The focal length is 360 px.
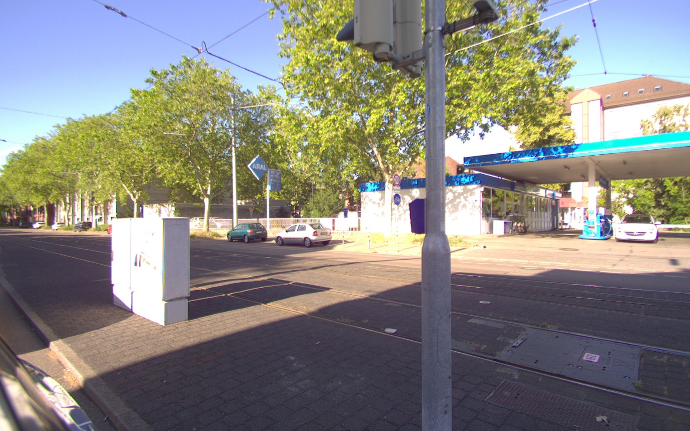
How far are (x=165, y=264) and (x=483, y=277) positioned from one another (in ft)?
22.4

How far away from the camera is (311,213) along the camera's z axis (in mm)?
36122

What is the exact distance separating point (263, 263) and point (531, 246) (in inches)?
513

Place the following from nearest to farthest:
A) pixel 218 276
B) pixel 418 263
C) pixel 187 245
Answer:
pixel 187 245 → pixel 218 276 → pixel 418 263

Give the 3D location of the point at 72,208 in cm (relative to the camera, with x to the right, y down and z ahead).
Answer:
(-5907, -116, 7940)

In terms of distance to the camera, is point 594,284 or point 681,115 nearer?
point 594,284

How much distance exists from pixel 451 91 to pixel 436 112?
19 centimetres

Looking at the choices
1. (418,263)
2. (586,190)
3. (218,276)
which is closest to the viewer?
(218,276)

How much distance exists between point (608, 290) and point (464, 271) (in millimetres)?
3360

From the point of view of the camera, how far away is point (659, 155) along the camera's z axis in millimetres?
19468

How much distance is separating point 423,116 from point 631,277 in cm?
985

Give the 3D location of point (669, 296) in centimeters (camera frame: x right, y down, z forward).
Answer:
(568, 137, 618)

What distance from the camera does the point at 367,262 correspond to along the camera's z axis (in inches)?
465

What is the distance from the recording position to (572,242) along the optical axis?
1876 cm

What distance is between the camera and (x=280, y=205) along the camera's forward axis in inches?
2307

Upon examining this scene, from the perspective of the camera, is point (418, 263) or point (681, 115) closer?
point (418, 263)

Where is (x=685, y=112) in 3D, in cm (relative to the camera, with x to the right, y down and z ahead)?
(4027, -1148, 4179)

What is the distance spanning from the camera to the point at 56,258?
46.7 feet

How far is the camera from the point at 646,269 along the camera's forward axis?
10.9 meters

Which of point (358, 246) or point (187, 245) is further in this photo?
point (358, 246)

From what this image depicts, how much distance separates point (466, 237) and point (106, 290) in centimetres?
1982

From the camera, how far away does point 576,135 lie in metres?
50.2

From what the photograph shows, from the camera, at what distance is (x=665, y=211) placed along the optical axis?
41184 millimetres
